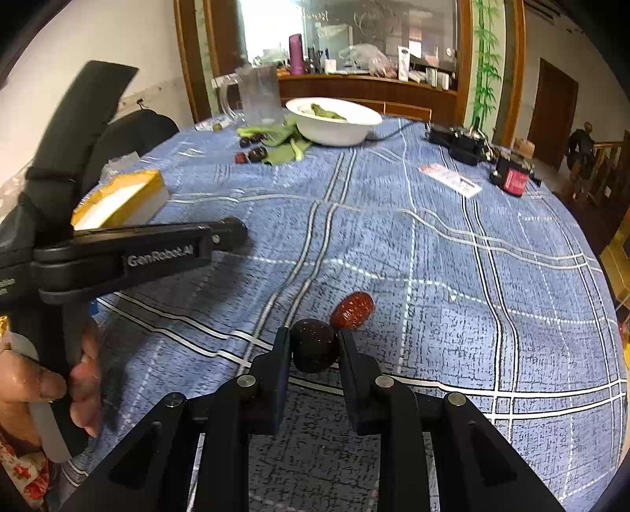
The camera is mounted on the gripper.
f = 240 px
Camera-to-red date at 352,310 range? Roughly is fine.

~14 cm

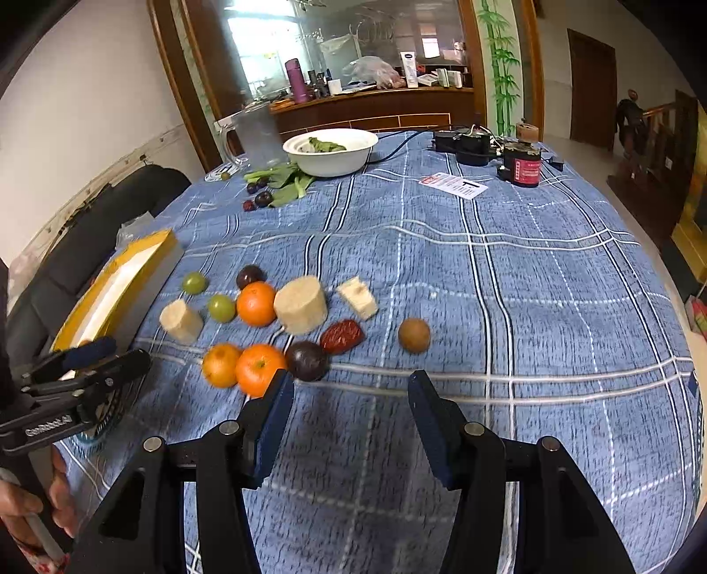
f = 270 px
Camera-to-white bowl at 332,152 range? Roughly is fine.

~33 cm

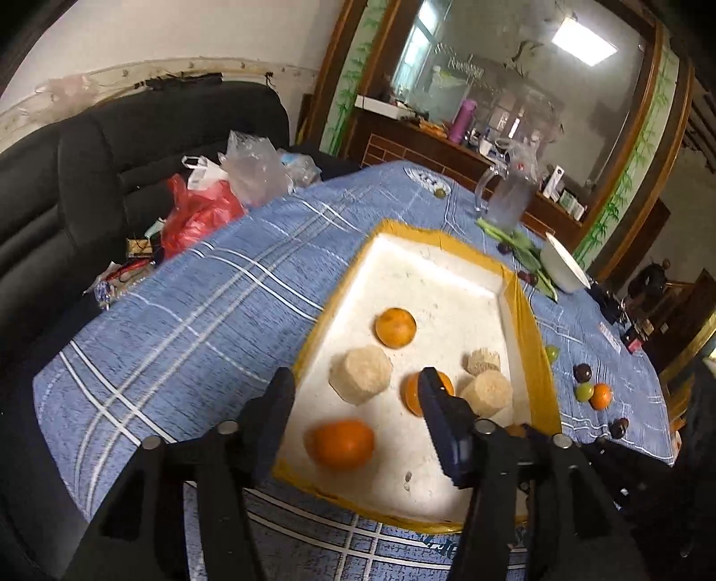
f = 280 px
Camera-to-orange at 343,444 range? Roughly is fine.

~13 cm

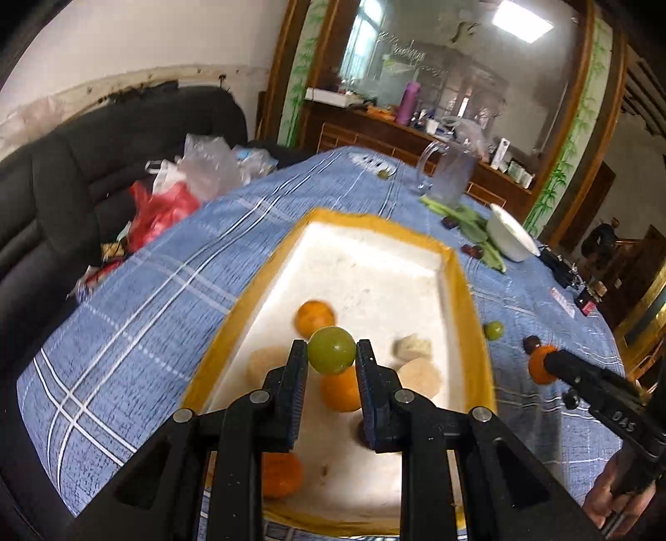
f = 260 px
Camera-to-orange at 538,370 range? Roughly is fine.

~15 cm

